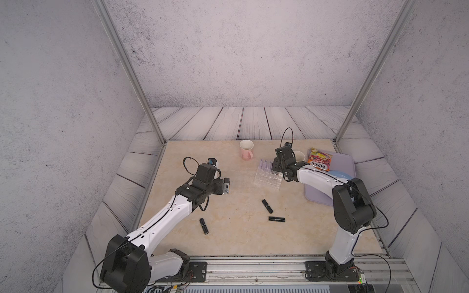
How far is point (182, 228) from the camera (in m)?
0.869
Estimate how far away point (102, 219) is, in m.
0.728
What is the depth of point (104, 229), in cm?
73.7
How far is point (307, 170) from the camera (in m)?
0.649
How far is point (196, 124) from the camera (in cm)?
117.4
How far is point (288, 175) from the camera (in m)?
0.716
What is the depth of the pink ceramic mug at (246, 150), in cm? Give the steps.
Actual size ≈ 12.8 cm
Opposite edges: (246, 139), (246, 161)
Size in pixels = 161 − 139 = 22 px
Focal length ≈ 180 px
Distance from the camera = focal length × actual size / size in pixels = 180 × 12.8 / 22 = 104.7 cm
